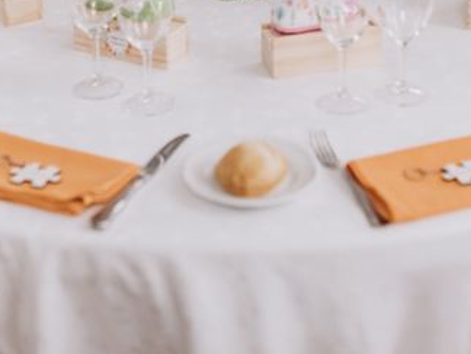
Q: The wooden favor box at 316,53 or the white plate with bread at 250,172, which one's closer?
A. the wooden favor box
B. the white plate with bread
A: B
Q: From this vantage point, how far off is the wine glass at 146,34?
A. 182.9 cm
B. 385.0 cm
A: A
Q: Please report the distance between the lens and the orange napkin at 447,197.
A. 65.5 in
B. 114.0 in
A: A
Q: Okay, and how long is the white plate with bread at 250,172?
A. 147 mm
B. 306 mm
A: A
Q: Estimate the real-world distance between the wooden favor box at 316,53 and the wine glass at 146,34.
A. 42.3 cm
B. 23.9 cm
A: B
